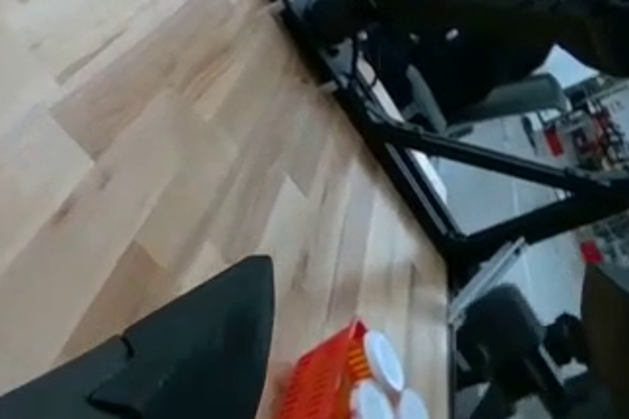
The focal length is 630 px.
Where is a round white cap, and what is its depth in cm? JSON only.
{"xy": [379, 350], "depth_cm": 43.3}
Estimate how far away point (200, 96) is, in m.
0.49
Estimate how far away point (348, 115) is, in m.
0.76
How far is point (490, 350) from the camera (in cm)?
35.0
